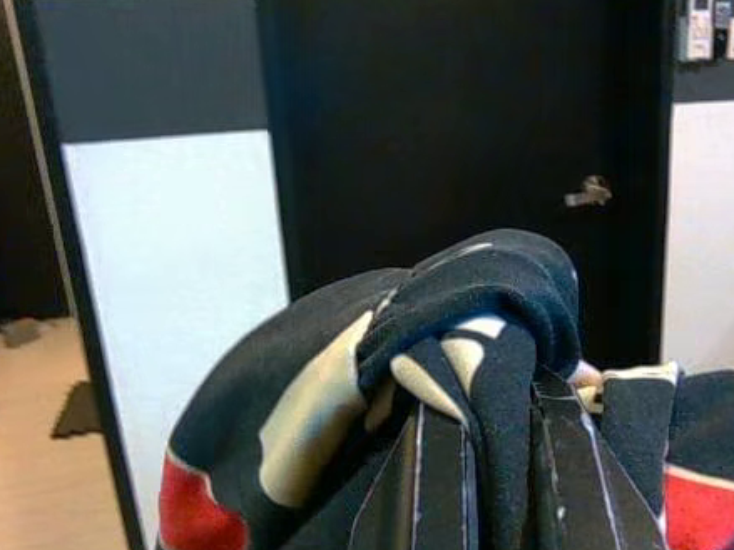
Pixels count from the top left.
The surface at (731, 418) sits 10.8 centimeters from the camera.
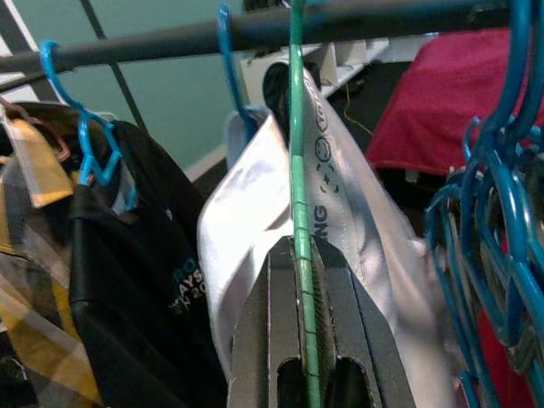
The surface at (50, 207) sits 38.2 centimeters from the camera.
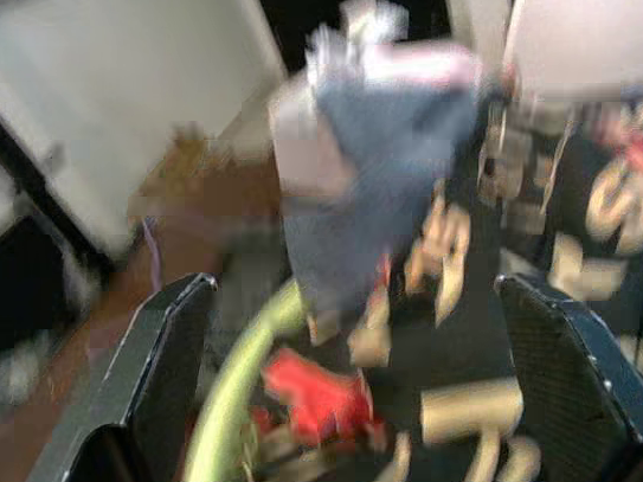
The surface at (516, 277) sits 10.4 centimeters from the camera.
